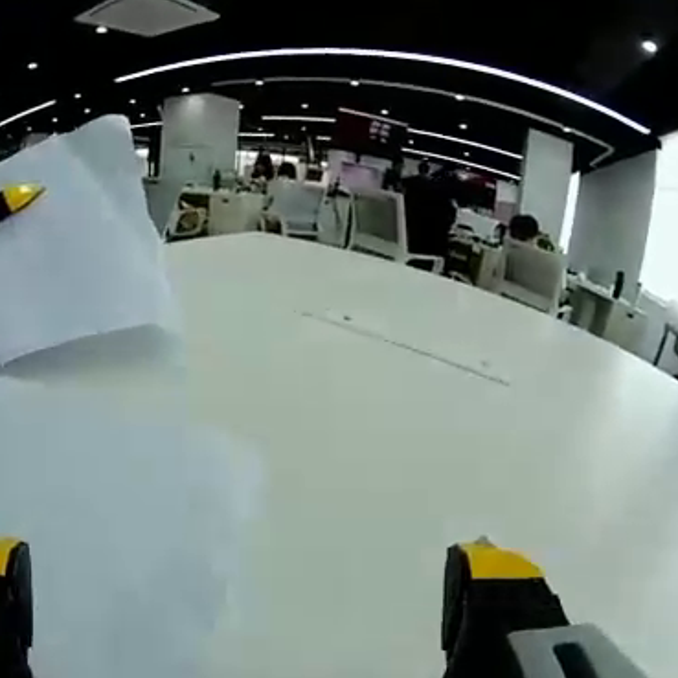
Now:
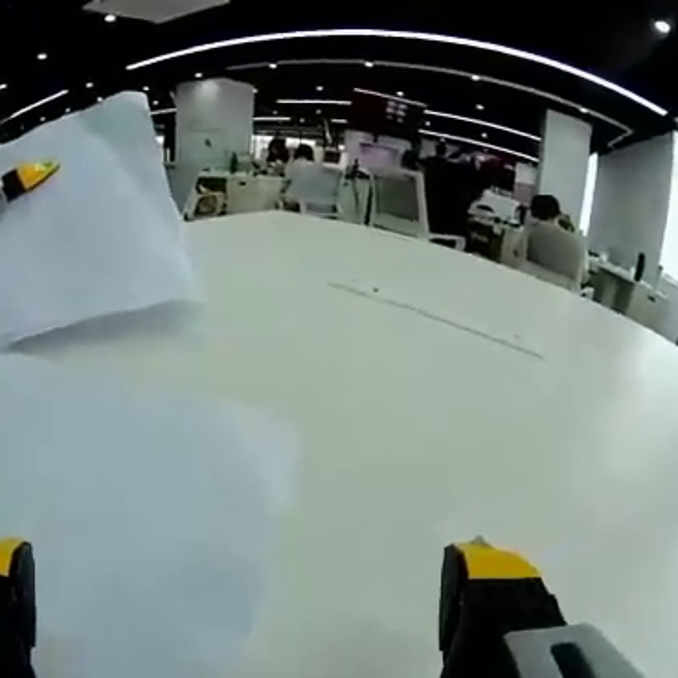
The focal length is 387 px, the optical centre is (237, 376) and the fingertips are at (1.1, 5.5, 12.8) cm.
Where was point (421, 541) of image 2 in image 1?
[387, 562]
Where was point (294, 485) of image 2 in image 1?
[263, 507]
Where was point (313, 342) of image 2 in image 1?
[285, 371]
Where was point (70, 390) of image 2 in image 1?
[57, 413]
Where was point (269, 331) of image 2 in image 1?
[244, 360]
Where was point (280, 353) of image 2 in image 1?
[253, 382]
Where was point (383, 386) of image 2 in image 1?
[350, 415]
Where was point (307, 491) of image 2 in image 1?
[276, 512]
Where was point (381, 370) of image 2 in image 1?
[349, 399]
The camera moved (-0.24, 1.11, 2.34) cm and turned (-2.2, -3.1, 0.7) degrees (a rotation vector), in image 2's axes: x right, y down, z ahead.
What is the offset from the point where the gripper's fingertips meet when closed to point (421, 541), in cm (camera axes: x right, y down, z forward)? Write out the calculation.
Same point in image 1: (387, 562)
Lens distortion: too large to triangulate
Estimated depth ~ 15.9 cm
Right of the camera ~ 8.9 cm
Down from the camera ~ 7.9 cm
From the fingertips = (right, down, depth) - fingertips = (8.9, 7.9, 15.9) - (1.1, 5.5, 12.8) = (7.8, 2.4, 3.1) cm
Would the fingertips close on that exact spot? no
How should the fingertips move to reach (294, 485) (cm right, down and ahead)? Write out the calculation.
Same point in image 1: (263, 507)
Lens distortion: small
With the camera's turn undone = (263, 507) rotated by (2.2, 3.1, -0.7) degrees = (285, 491)
Shift in x = 285 - 294 = -9 px, too small to triangulate
Estimated depth ~ 19.2 cm
Right of the camera ~ 2.9 cm
Down from the camera ~ 5.6 cm
From the fingertips = (right, down, depth) - fingertips = (2.9, 5.6, 19.2) - (1.1, 5.5, 12.8) = (1.8, 0.1, 6.4) cm
Would the fingertips close on that exact spot? no
